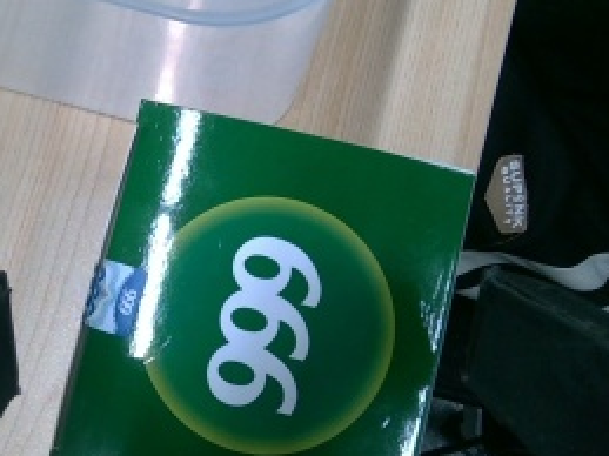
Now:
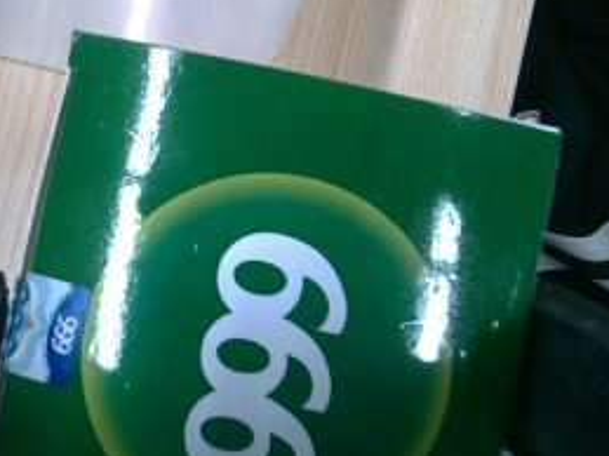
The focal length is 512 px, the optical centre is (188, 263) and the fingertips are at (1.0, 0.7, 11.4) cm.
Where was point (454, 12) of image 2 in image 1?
[434, 76]
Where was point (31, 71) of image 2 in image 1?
[92, 116]
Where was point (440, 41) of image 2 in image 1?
[423, 98]
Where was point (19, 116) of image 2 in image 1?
[82, 151]
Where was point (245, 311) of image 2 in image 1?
[251, 289]
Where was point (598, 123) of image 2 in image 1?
[577, 167]
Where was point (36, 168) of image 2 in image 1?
[94, 191]
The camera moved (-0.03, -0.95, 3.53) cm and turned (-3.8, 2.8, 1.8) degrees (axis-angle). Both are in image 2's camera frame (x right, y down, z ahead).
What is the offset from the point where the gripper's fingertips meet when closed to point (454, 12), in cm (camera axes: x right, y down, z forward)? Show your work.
Match in image 1: (434, 76)
Lens distortion: small
With the camera's turn undone = (434, 76) rotated by (3.8, -2.8, -1.8) degrees = (404, 34)
Parallax in x = 404 - 454 = -50 px
Pixels from centre = 404 - 188 = 216 px
Depth = (focal length * move right - pixels from centre * move ahead) / parallax = (512 * (-0.03) - 216 * 3.53) / (-50) = (-15.36 - 762.48) / (-50) = -777.84 / (-50) = 15.6 cm
Right of the camera ~ 8.3 cm
Down from the camera ~ -7.7 cm
Offset = (right, down, depth) - fingertips = (8.3, -7.7, 15.6) - (1.0, 0.7, 11.4) = (7.3, -8.4, 4.2) cm
Between the fingers? no
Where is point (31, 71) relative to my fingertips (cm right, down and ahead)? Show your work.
Match in image 1: (92, 116)
Lens distortion: small
With the camera's turn undone = (92, 116) rotated by (3.8, -2.8, -1.8) degrees = (58, 80)
Parallax in x = 58 - 31 = 27 px
Pixels from centre = 58 - 188 = -130 px
Depth = (focal length * move right - pixels from centre * move ahead) / parallax = (512 * (-0.03) - (-130) * 3.53) / 27 = (-15.36 - (-458.9)) / 27 = 443.54 / 27 = 16.4 cm
Right of the camera = (x - centre x) * depth / focal length = (31 - 188) * 16.4 / 512 = -5.0 cm
Down from the camera = (y - centre y) * depth / focal length = (71 - 263) * 16.4 / 512 = -6.1 cm
Offset = (right, down, depth) - fingertips = (-5.0, -6.1, 16.4) - (1.0, 0.7, 11.4) = (-6.0, -6.8, 5.0) cm
Between the fingers? no
